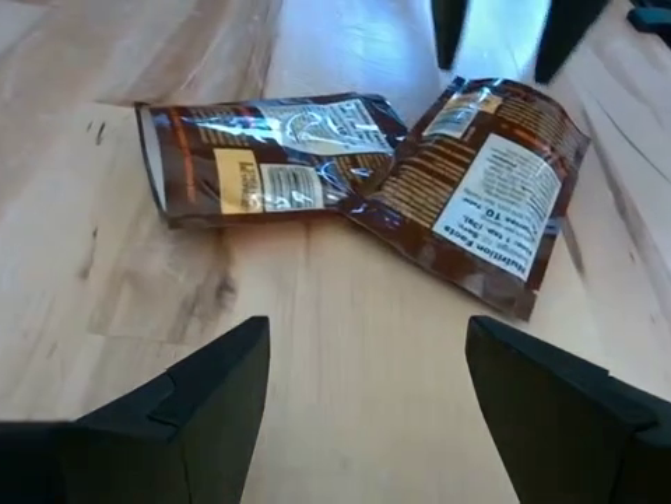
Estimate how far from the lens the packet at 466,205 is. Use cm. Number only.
18.4

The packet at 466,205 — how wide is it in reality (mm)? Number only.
77

